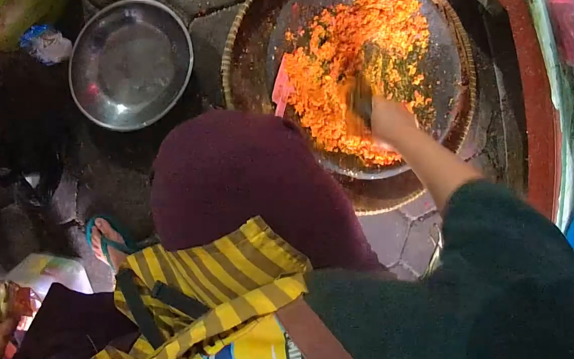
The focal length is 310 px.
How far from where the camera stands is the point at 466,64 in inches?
25.00

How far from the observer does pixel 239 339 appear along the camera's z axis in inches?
8.10

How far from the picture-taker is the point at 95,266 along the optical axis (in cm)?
60.5

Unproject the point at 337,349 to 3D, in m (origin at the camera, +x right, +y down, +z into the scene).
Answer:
(0.032, 0.110, 0.176)

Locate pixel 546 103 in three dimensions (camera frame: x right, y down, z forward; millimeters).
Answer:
(441, -123, 376)

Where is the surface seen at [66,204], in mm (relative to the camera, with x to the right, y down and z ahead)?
(-497, 63, 572)

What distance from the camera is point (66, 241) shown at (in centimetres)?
59.2

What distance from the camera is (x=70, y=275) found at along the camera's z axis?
19.80 inches

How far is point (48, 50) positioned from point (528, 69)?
2.915ft

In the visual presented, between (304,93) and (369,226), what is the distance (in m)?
0.353

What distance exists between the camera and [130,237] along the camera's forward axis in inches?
22.97

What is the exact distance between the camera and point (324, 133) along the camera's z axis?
0.549 meters

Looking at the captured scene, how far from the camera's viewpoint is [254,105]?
570 millimetres

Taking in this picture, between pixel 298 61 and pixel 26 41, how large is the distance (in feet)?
1.709

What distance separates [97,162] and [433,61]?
73.2 cm

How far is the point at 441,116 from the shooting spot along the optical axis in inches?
23.10
